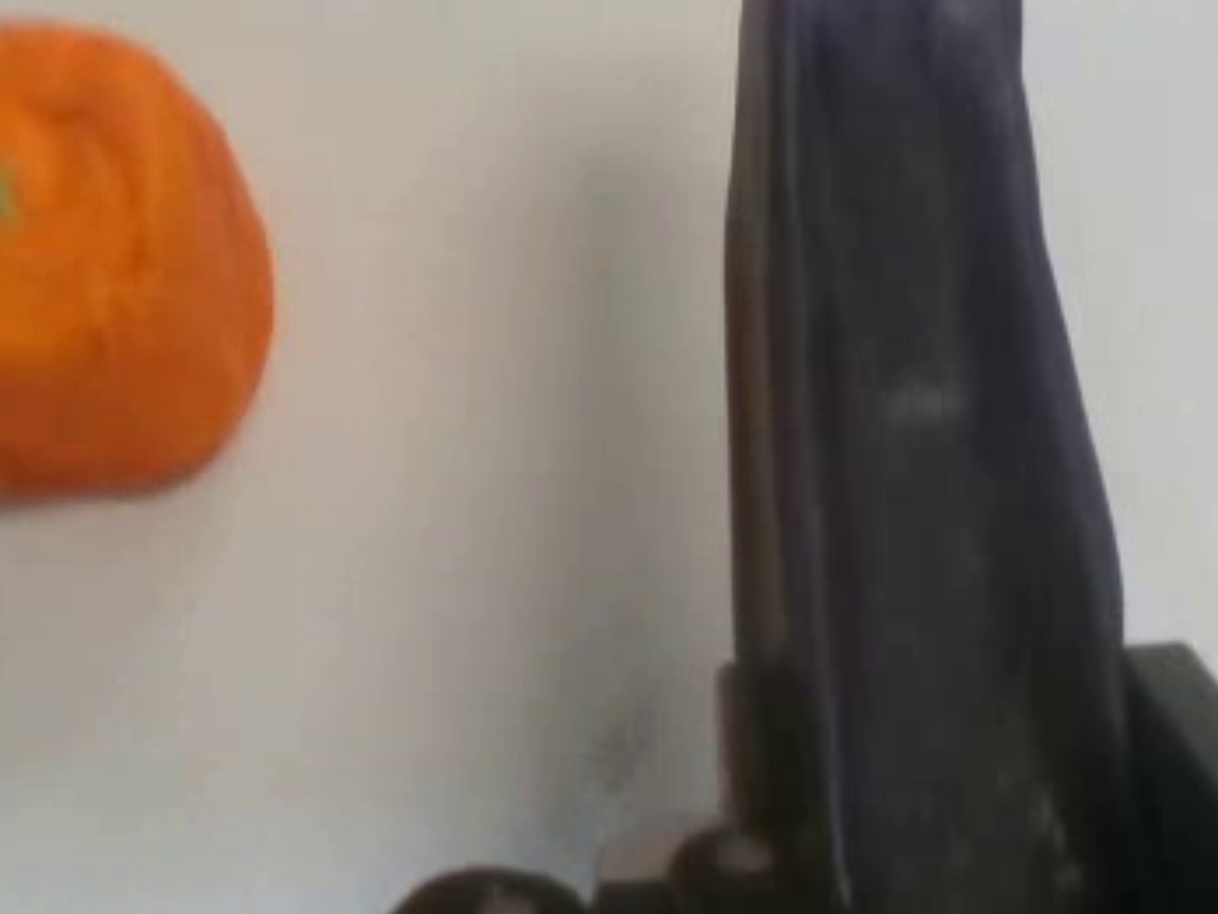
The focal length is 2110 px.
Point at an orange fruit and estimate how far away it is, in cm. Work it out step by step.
Pixel: (54, 260)
Edges: (52, 22), (52, 499)
Apparent size = 499 - 22 = 477 px
Physical size ≈ 6.9 cm
Distance = focal length * physical size / apparent size = 2110 * 6.9 / 477 = 30.5 cm
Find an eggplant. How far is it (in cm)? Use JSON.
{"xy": [915, 386], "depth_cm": 17.5}
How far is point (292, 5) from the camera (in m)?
0.35
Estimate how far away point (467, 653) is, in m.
0.31
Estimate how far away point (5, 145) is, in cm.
28.4
